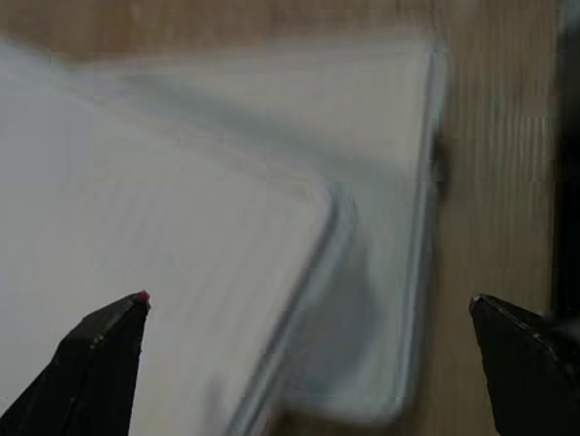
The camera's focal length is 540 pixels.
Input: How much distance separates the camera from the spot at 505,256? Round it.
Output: 22 cm.
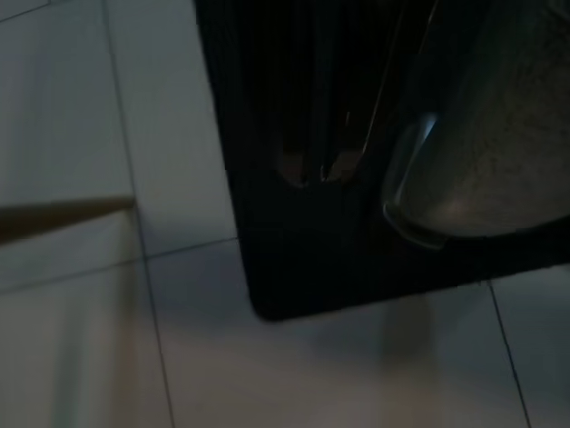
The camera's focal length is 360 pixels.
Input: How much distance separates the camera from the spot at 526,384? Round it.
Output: 51 cm.
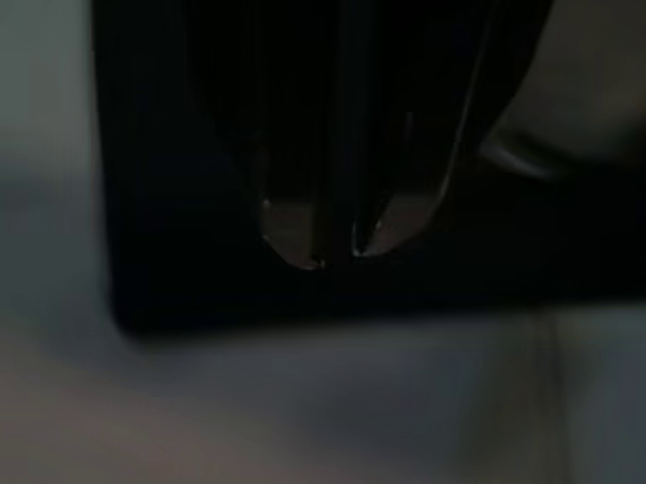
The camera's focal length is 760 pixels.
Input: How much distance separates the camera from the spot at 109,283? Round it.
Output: 62 cm.
